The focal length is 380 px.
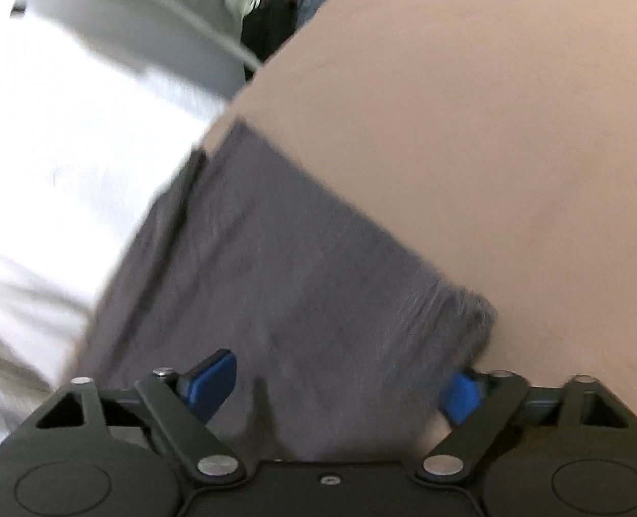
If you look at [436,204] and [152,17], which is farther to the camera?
[152,17]

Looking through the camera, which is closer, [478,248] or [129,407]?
[129,407]

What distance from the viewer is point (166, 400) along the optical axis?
0.257 ft

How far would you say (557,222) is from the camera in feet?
0.39

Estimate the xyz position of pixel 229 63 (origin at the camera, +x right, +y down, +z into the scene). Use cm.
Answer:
(-22.4, -48.4, 82.9)

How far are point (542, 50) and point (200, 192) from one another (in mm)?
308

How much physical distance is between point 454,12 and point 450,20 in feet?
0.04

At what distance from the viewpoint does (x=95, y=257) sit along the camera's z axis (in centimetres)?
74.6

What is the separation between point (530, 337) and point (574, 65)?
0.14 meters

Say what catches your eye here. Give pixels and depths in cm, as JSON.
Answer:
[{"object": "sheet", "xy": [564, 145], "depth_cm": 12.6}]

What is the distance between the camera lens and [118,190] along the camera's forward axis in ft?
2.44

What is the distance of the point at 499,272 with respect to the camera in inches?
5.10

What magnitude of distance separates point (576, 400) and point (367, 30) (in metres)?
0.33

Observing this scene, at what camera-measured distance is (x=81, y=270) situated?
735 mm

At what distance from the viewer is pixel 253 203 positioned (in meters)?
0.27

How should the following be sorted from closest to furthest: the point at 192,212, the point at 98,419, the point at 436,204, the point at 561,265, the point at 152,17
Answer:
1. the point at 98,419
2. the point at 561,265
3. the point at 436,204
4. the point at 192,212
5. the point at 152,17

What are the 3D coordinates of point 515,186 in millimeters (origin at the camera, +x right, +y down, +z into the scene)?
(79, -30, 136)

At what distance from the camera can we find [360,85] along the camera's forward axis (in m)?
0.25
